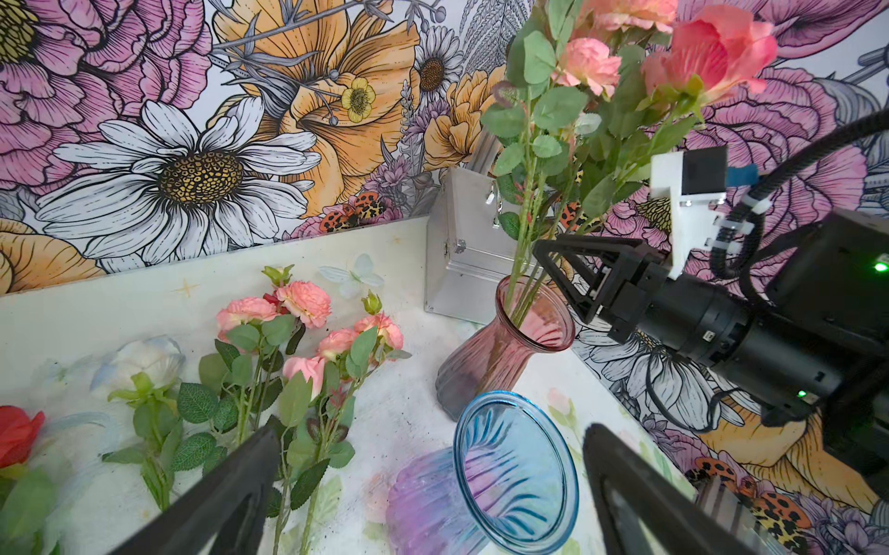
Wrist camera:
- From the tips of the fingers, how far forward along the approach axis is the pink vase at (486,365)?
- Something like 24.3 cm.
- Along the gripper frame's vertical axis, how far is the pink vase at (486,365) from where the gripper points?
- Shift 19.7 cm down.
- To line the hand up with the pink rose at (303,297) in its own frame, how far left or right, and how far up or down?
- Go 17.9 cm to the left and 13.7 cm down.
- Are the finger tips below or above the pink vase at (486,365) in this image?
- The finger tips appear below the pink vase at (486,365) in the image.
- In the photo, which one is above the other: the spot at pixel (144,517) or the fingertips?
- In the photo, the fingertips are above the spot at pixel (144,517).
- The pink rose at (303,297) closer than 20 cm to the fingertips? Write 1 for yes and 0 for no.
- 0
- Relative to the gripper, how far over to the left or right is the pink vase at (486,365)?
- 6.6 cm to the right, more or less.
